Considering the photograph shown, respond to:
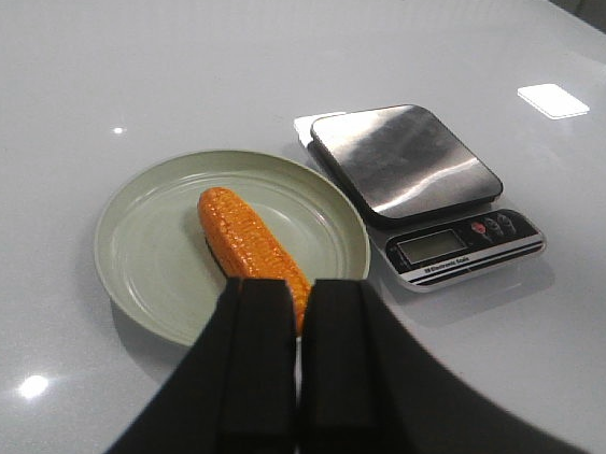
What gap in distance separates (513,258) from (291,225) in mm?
179

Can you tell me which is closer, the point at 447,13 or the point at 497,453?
the point at 497,453

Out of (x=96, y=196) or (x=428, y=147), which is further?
(x=428, y=147)

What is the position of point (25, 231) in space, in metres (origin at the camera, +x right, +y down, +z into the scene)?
(-0.209, 0.003, 0.400)

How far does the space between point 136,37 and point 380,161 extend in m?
0.37

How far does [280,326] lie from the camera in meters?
0.10

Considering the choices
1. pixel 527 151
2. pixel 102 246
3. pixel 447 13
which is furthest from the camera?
pixel 447 13

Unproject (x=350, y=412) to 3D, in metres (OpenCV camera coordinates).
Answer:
(0.007, 0.028, 0.082)

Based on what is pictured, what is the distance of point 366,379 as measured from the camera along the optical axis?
88mm

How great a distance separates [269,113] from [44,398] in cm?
34.6

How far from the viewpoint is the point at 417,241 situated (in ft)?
1.37

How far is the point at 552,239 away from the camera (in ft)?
1.58

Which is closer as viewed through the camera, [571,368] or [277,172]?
[571,368]

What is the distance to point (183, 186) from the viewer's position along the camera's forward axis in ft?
1.44

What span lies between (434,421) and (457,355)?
13.00 inches

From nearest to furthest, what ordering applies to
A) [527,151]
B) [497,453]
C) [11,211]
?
[497,453] → [11,211] → [527,151]

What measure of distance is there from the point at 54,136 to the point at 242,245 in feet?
0.80

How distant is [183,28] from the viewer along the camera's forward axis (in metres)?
0.67

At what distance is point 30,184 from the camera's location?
1.432 ft

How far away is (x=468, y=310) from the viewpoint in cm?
41.0

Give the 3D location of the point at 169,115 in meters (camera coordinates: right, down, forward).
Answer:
(-0.136, -0.113, 0.531)

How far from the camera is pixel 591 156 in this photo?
0.59 meters

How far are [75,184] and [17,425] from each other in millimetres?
203
